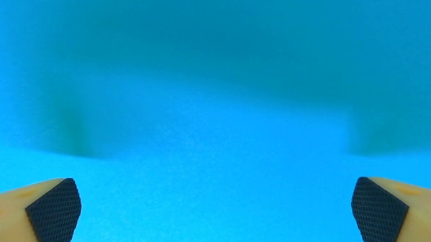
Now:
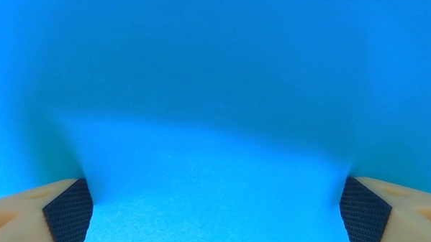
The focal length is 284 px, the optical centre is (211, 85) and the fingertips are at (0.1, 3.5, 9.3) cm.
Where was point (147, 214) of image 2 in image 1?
[146, 184]
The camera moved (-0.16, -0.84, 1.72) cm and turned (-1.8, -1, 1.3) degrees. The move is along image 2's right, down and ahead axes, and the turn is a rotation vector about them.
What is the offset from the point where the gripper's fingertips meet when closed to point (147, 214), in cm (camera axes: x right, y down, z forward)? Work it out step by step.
Match in image 1: (146, 184)
Lens distortion: small
With the camera's turn undone = (146, 184) rotated by (1.8, 1, -1.3) degrees = (154, 175)
Disparity in y = 175 - 214 = -39 px
Pixels from centre = 175 - 85 = 90 px
Depth = (focal length * move down - pixels from centre * move ahead) / disparity = (284 * (-0.84) - 90 * 1.72) / (-39) = (-238.56 - 154.8) / (-39) = -393.36 / (-39) = 10.1 cm
Right of the camera = (x - centre x) * depth / focal length = (147 - 211) * 10.1 / 284 = -2.3 cm
Down from the camera = (y - centre y) * depth / focal length = (214 - 85) * 10.1 / 284 = 4.6 cm
Offset = (right, down, depth) - fingertips = (-2.3, 4.6, 10.1) - (0.1, 3.5, 9.3) = (-2.4, 1.1, 0.8) cm
Between the fingers? maybe
